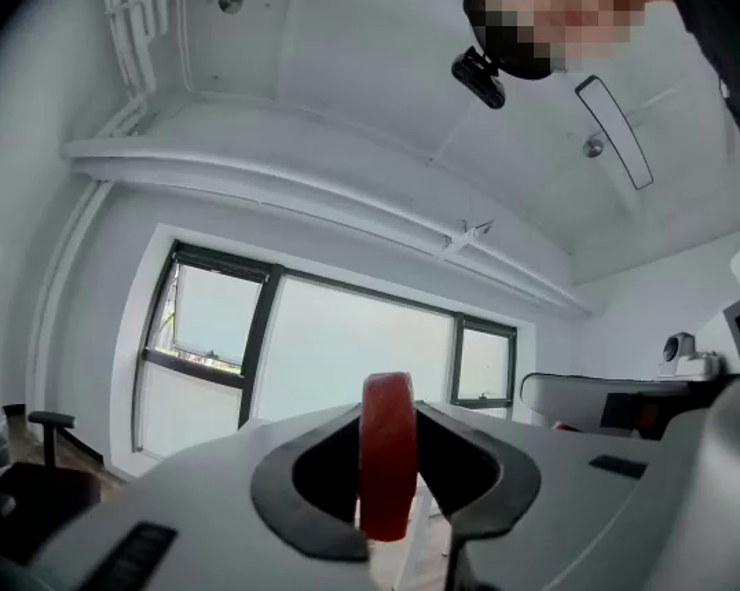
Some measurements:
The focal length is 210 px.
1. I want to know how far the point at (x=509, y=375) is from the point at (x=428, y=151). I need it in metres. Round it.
2.5 meters
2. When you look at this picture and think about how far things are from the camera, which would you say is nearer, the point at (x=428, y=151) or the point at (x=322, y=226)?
the point at (x=322, y=226)
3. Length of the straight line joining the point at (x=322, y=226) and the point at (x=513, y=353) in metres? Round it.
2.3 meters
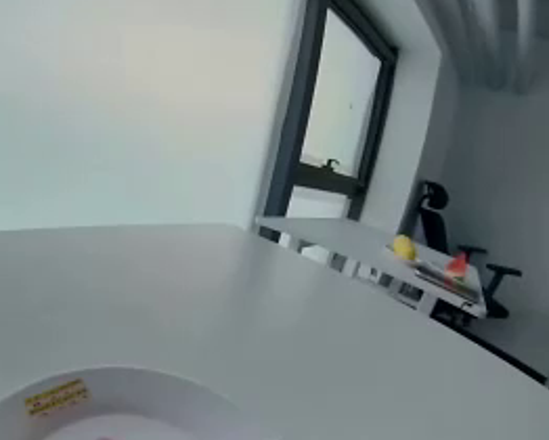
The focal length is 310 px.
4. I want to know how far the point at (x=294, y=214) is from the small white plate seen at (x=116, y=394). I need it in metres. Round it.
1.5 meters
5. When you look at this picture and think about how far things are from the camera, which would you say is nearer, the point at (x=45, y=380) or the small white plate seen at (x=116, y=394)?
the point at (x=45, y=380)
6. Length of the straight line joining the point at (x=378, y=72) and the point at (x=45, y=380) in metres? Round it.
2.1 meters
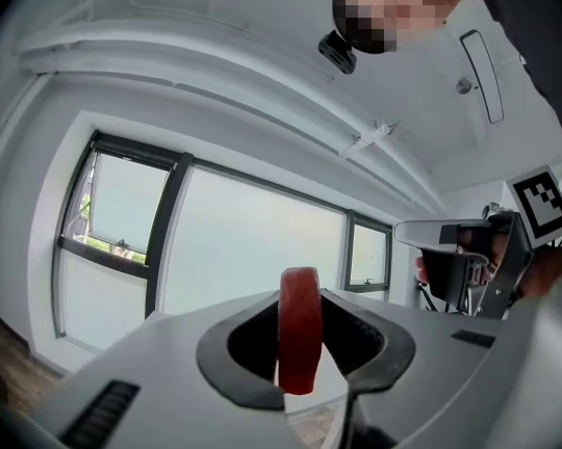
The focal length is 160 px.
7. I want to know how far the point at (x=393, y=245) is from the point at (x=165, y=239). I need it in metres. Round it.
2.5 meters
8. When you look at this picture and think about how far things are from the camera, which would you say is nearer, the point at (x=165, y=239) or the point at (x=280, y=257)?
the point at (x=165, y=239)
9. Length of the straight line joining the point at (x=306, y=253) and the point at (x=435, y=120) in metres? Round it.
2.5 meters
